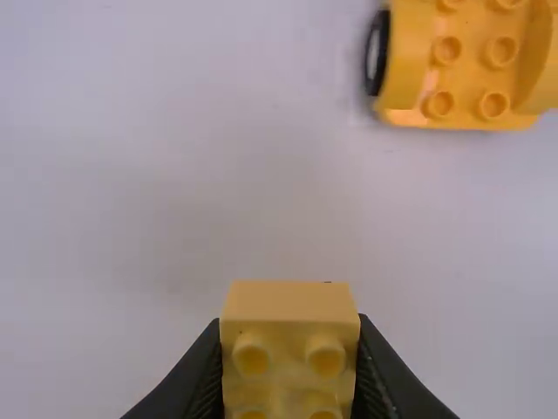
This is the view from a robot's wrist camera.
The distance between the lens and point x=241, y=397 is 80mm.
distance from point x=241, y=397 to point x=395, y=14 is roughly 111mm
From where the picture was taken, point x=249, y=33 is about 129mm away.
From the lens, point x=87, y=201 is about 147mm away.
The depth of point x=219, y=271 is 152mm.
The estimated depth of point x=511, y=24 from the camera is 103mm.
Along the camera's viewing axis, point x=241, y=155 is 139mm out.
The distance from the camera to point x=395, y=14 is 98mm.
